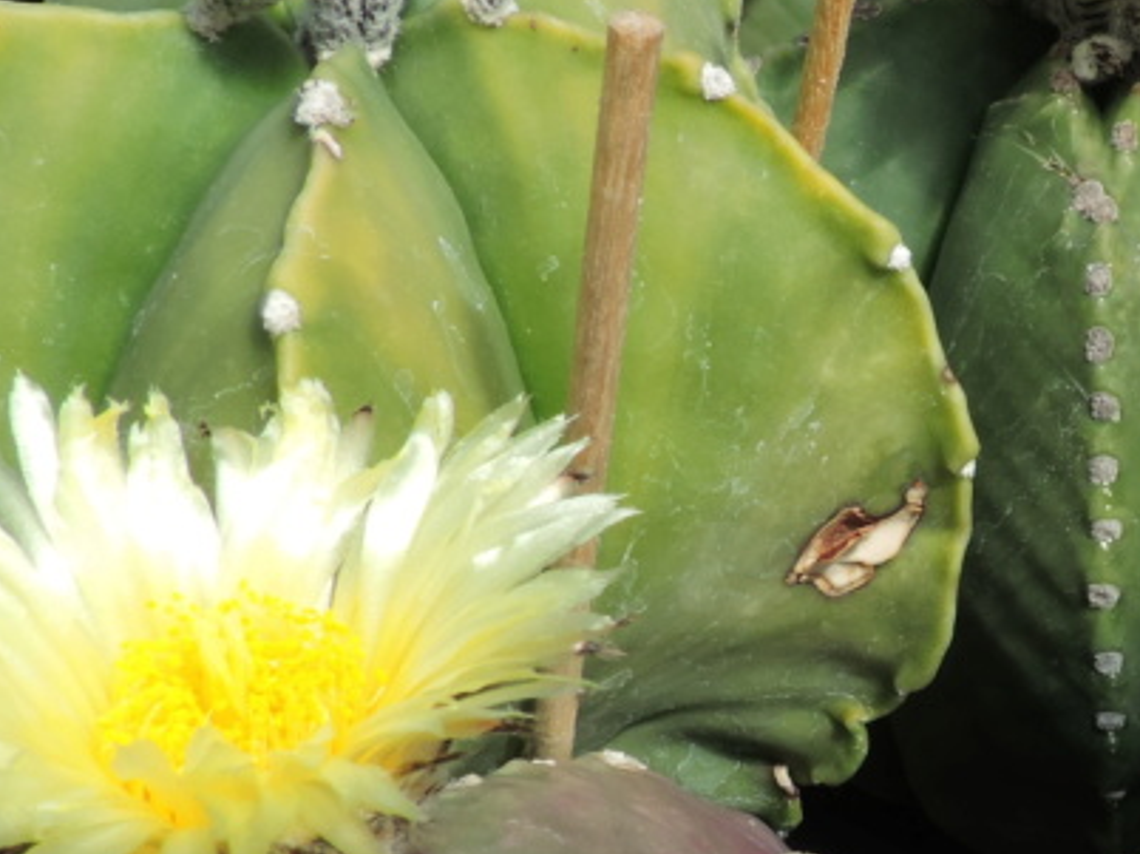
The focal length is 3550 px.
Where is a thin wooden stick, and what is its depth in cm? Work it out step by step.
Pixel: (605, 299)
Endpoints: (551, 758), (633, 15)
Size in pixels = √((633 − 551)² + (758 − 15)²) = 748 px
True size ≈ 6.1 cm
Depth = focal length × true size / size in pixels = 3550 × 6.1 / 748 = 29.0 cm
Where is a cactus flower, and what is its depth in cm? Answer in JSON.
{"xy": [191, 642], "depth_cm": 25.0}
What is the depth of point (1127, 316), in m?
0.363
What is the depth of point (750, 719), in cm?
36.2
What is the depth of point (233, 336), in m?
0.304
